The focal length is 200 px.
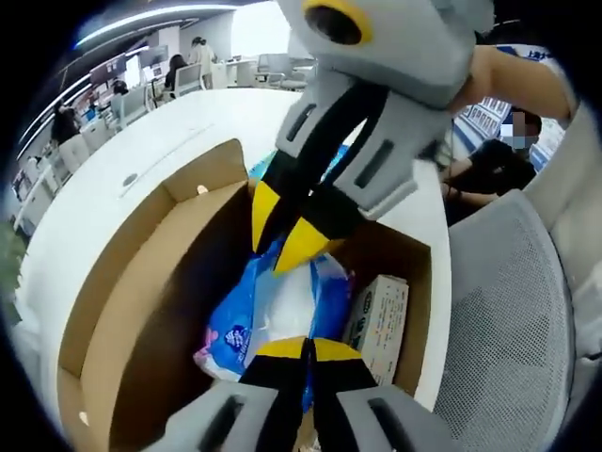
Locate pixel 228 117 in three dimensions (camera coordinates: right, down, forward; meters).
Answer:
(-0.226, -0.354, 0.427)

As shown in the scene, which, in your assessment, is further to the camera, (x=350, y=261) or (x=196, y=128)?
(x=196, y=128)

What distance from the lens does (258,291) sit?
0.436 ft

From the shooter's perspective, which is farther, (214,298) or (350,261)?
(350,261)

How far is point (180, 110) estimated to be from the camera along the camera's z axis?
1.606ft

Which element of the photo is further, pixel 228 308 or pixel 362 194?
pixel 228 308

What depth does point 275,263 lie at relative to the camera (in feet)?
0.461

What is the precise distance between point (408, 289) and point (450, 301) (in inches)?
5.07

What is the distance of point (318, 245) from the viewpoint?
101 mm

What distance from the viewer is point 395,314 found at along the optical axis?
0.125 metres

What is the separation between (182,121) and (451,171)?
116.2 cm

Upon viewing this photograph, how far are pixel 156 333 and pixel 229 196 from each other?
0.109m

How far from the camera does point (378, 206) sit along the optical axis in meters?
0.086

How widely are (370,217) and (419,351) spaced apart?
0.286ft

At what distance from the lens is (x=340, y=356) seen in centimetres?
8.1

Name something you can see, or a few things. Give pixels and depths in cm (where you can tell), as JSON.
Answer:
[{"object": "shoe box", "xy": [141, 311]}, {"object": "blue soft pack", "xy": [273, 311], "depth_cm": 12.9}]

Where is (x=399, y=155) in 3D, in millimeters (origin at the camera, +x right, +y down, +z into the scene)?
(39, -40, 75)

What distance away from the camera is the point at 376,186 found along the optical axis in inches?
3.24
